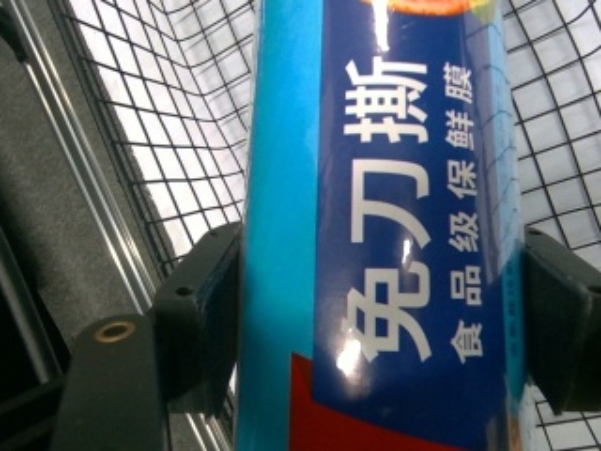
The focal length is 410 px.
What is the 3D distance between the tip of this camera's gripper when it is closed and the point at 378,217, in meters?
0.049

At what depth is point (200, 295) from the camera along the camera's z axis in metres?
0.072

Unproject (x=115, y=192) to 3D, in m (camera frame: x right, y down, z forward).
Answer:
(-0.457, -0.081, 1.043)

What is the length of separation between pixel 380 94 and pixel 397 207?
0.76 inches

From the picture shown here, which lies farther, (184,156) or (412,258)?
(184,156)

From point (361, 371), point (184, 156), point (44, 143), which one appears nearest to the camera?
point (361, 371)

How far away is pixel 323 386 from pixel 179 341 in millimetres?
27

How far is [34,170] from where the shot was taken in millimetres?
1136

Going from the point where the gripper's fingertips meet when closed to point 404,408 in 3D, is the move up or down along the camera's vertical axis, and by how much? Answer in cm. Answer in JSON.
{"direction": "down", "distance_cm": 2.0}

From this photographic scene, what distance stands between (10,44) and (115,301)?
70.8cm

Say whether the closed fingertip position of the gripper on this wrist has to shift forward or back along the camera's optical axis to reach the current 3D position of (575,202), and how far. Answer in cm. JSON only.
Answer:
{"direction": "forward", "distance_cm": 3.2}

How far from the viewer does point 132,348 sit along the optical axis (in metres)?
0.065

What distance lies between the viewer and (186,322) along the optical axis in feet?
0.233

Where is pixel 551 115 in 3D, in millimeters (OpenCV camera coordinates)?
(92, -40, 143)

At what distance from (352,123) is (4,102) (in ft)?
4.493

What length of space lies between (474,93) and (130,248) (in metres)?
1.090

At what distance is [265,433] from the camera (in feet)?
0.221

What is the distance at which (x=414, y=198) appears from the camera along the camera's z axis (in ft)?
0.212

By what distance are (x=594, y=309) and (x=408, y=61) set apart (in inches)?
2.03

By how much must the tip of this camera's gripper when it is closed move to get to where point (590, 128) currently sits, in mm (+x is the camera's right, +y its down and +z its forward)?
(87, -42, 26)

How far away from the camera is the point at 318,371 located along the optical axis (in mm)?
64

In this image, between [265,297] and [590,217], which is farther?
[590,217]

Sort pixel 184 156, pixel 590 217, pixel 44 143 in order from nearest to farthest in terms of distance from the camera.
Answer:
pixel 590 217 < pixel 184 156 < pixel 44 143

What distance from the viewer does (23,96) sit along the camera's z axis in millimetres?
1111

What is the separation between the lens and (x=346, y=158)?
6.7cm

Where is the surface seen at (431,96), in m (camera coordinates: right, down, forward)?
(0.022, -0.022, 0.067)

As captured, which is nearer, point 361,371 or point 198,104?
point 361,371
